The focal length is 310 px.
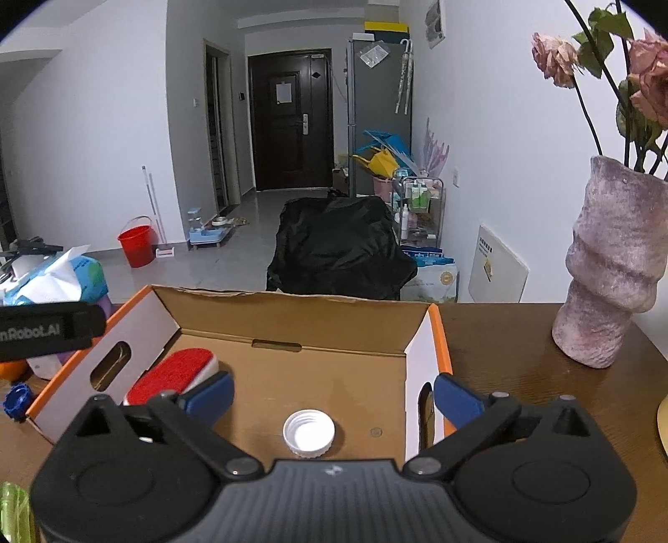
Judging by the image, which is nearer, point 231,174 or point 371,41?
point 371,41

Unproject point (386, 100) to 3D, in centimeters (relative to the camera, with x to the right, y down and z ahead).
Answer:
(44.0, -173.4, 224.4)

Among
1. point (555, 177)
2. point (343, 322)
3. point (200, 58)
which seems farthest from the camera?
point (200, 58)

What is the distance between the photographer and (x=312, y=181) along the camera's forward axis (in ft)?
14.081

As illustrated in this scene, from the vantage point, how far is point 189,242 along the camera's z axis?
2519 mm

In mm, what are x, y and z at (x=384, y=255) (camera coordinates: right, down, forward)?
(206, -190, 1277)

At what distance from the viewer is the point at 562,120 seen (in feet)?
1.831

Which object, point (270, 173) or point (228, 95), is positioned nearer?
point (228, 95)

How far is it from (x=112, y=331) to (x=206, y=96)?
333.7cm

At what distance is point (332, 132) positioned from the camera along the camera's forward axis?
391.5 cm

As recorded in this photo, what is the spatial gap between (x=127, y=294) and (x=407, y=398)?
230.9cm

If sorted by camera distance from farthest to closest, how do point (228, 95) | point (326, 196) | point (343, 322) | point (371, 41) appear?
point (326, 196) → point (228, 95) → point (371, 41) → point (343, 322)

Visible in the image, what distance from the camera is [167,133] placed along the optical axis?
1962mm

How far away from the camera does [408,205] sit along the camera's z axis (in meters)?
1.702

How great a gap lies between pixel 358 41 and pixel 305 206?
75.77 inches

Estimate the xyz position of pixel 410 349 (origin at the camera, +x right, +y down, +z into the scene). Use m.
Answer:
(0.077, 0.049, 0.310)

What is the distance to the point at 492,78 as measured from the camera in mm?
881

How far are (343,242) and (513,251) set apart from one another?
70.6cm

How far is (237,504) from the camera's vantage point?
44mm

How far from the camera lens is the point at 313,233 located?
1.326 metres

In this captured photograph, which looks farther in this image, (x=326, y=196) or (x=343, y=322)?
(x=326, y=196)

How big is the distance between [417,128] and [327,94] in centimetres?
219.0

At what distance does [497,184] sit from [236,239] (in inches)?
87.89
